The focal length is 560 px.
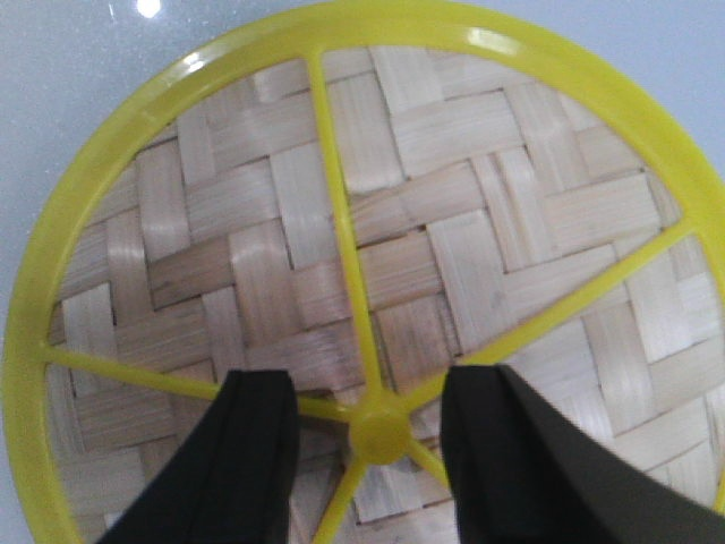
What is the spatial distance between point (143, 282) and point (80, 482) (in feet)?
0.19

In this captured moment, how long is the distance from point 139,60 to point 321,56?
6.4 cm

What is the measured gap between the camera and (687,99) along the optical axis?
0.17 meters

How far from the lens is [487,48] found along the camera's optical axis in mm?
152

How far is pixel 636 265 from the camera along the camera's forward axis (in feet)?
0.48

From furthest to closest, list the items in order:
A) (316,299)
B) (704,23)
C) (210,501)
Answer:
(704,23) > (316,299) > (210,501)

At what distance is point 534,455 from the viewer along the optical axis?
0.09 m

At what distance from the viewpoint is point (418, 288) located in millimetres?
138

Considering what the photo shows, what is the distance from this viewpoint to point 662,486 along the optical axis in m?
0.07

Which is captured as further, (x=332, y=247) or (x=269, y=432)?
(x=332, y=247)

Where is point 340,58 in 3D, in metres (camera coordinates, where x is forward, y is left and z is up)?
(0.152, 0.005, 0.054)

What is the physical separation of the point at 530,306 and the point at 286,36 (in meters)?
0.10

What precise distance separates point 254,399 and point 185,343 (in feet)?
0.17

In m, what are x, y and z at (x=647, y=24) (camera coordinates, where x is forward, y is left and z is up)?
(0.172, -0.088, 0.072)

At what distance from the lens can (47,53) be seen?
0.18m

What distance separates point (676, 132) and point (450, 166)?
0.209 feet

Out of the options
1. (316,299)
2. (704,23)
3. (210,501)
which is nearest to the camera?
(210,501)

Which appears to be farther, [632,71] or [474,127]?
[632,71]

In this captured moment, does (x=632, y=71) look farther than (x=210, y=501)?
Yes

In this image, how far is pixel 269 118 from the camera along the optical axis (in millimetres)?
150

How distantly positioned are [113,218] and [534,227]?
0.11m

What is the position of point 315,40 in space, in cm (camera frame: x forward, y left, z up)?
(15.4, 1.2, 6.0)

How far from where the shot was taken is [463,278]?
0.14 meters
